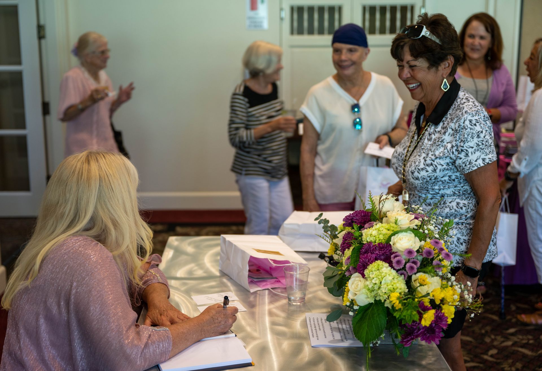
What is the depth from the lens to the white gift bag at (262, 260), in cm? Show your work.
Edge pixels: (219, 263), (306, 263)
Actual size across the line of sight ≈ 30.1 cm
Size in the image = 306 - 219 = 87 px
Focal length ≈ 500 px
Distance = focal length × actual size / size in the image = 500 × 30.1 / 87 = 173.0 cm
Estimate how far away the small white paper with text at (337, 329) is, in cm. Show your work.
Edge pixels: (310, 344), (362, 344)
Actual size across the line of sight ≈ 14.2 cm
Size in the image = 362 - 310 = 52 px
Distance = focal length × actual size / size in the image = 500 × 14.2 / 52 = 136.5 cm
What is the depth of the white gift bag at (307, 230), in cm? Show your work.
Edge pixels: (278, 235), (351, 211)
Actual size across the line of sight ≈ 30.9 cm
Size in the image = √((351 - 278)² + (235 - 211)²) = 77 px
Distance = focal length × actual size / size in the image = 500 × 30.9 / 77 = 200.6 cm
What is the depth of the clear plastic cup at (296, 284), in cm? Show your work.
Edge pixels: (296, 264), (296, 304)
Actual size across the line of sight ≈ 12.6 cm
Size in the image = 304 - 264 = 40 px
Distance = focal length × actual size / size in the image = 500 × 12.6 / 40 = 157.5 cm
